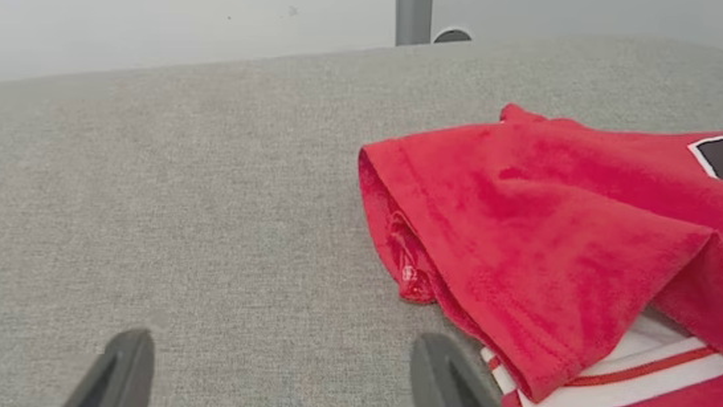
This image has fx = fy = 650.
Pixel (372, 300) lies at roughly 28.1 cm from the camera.
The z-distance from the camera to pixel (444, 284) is 26.8 cm.
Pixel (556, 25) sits 78.8 cm from the camera.
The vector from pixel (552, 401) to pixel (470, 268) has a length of 5.7 cm.
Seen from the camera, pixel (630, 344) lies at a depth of 24.6 cm.
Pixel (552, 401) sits 22.8 cm from the camera.
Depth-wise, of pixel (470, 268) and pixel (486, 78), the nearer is pixel (470, 268).
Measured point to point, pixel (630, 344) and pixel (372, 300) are 9.8 cm apart.
